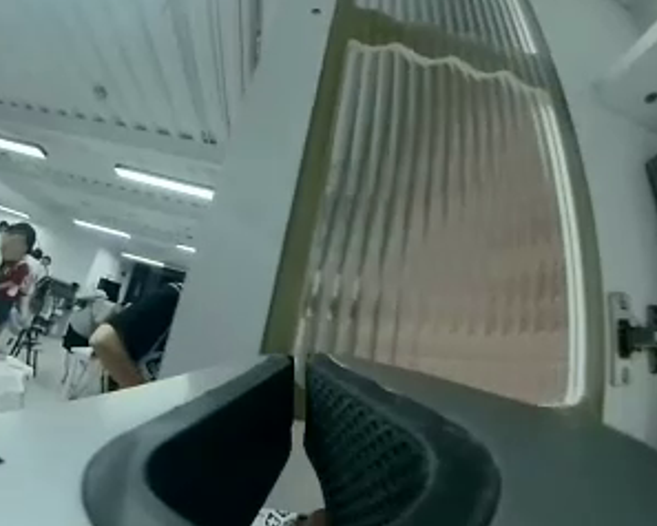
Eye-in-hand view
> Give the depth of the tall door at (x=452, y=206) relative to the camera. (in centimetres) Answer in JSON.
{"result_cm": 20.5}
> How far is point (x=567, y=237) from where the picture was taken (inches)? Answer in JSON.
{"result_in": 8.3}
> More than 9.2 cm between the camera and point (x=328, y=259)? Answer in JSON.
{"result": true}
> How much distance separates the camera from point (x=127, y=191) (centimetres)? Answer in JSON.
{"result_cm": 342.0}
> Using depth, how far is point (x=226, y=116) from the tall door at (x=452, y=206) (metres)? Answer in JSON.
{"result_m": 2.632}
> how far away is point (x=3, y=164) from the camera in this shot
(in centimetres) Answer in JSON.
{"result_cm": 307.4}
